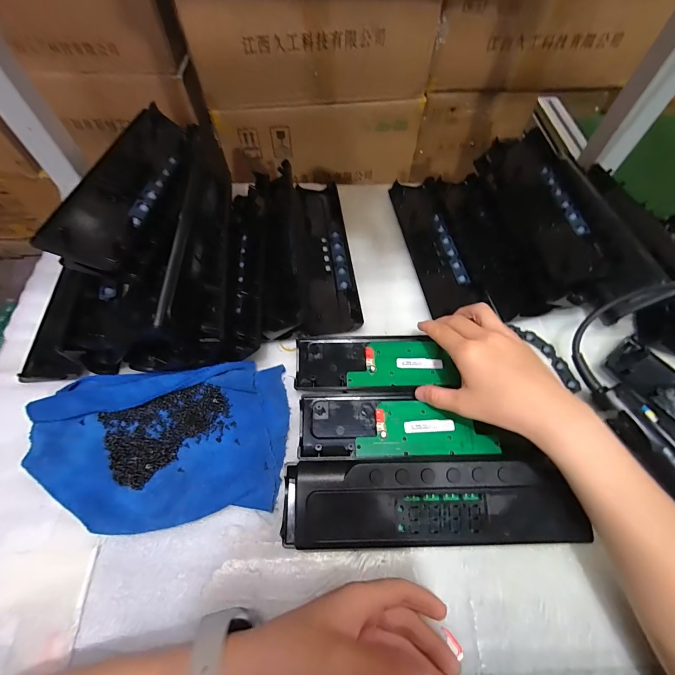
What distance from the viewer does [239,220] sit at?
452mm

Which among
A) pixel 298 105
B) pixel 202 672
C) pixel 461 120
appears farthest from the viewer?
pixel 461 120

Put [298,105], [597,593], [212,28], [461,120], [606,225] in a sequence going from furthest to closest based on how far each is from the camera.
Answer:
[461,120]
[298,105]
[212,28]
[606,225]
[597,593]

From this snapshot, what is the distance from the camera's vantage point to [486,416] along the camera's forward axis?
10.99 inches

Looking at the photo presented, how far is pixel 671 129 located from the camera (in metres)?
1.08

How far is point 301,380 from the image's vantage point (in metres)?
0.36

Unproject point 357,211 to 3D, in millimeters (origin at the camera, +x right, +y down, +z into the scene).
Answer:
(28, -178, 479)

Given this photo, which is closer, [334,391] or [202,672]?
[202,672]

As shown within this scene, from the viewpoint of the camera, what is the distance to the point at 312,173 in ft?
3.37

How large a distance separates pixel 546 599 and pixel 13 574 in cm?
44.0

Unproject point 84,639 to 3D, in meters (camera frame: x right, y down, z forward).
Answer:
(-0.197, 0.235, 0.259)

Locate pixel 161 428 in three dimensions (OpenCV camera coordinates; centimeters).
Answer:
(-17.6, 9.2, 33.8)

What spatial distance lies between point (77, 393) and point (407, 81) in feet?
3.11

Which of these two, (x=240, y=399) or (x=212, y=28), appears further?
(x=212, y=28)

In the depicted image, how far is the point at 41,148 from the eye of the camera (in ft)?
1.39

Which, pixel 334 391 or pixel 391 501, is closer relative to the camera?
pixel 391 501

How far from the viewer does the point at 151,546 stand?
11.56 inches

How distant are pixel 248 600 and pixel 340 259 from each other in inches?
14.58

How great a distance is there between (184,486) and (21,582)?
0.14 meters

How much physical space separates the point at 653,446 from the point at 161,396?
1.546ft

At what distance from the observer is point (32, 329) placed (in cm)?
39.1

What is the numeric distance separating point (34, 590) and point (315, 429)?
26.1 centimetres

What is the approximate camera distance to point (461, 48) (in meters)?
0.80
